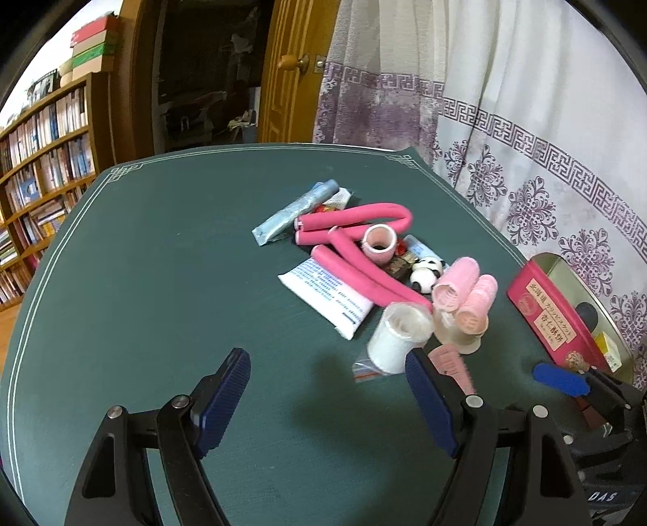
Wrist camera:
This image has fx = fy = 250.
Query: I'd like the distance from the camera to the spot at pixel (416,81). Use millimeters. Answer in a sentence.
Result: Measured from the camera, the spot at pixel (416,81) is 463 mm away.
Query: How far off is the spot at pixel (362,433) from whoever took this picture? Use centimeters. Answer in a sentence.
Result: The spot at pixel (362,433) lies at roughly 16 cm from the camera.
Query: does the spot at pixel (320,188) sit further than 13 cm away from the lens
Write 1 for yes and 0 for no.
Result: 1
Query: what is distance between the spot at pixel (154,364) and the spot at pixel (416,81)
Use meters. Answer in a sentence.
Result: The estimated distance from the spot at pixel (416,81) to the spot at pixel (154,364) is 0.75 m.
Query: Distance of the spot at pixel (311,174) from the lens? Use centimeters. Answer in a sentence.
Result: From the viewpoint of this photo, the spot at pixel (311,174) is 44 cm away.
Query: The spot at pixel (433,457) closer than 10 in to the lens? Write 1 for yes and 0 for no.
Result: 1
